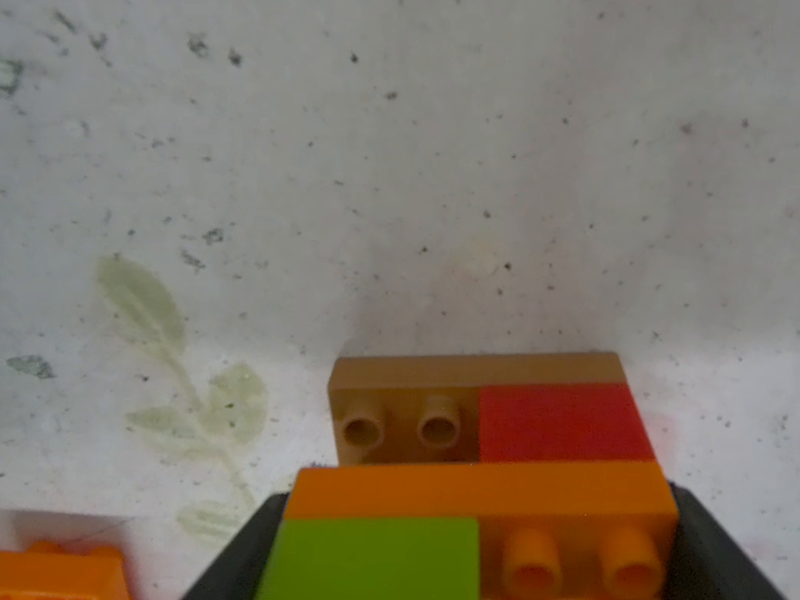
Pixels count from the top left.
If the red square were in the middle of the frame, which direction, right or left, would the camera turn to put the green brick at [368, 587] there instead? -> left
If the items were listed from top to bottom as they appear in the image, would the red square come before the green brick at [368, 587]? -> yes
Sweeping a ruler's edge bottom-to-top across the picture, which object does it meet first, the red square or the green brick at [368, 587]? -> the green brick
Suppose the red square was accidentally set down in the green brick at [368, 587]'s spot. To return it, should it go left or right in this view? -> right
